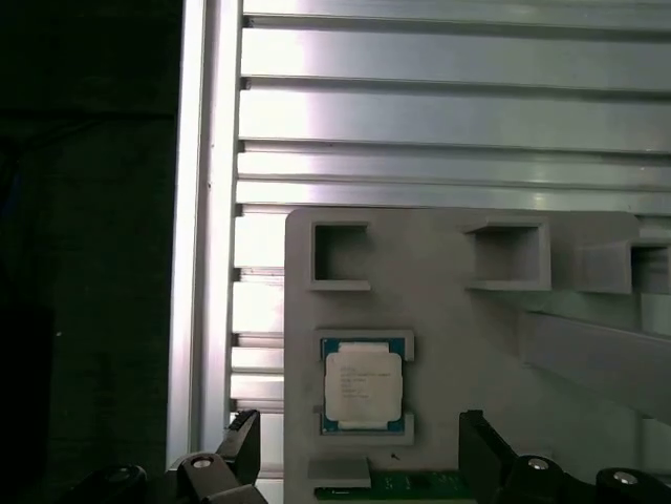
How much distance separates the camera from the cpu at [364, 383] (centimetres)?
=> 23.3 centimetres.
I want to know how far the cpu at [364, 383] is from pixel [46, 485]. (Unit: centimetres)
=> I'd say 125.3 centimetres.
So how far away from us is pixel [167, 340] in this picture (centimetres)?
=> 109.1 centimetres or so.
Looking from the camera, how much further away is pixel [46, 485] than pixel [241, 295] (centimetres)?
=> Roughly 81.6 centimetres.
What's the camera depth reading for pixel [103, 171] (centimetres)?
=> Roughly 110.1 centimetres.
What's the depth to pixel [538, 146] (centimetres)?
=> It's roughly 26.0 centimetres from the lens.
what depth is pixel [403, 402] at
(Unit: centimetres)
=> 24.9 centimetres.
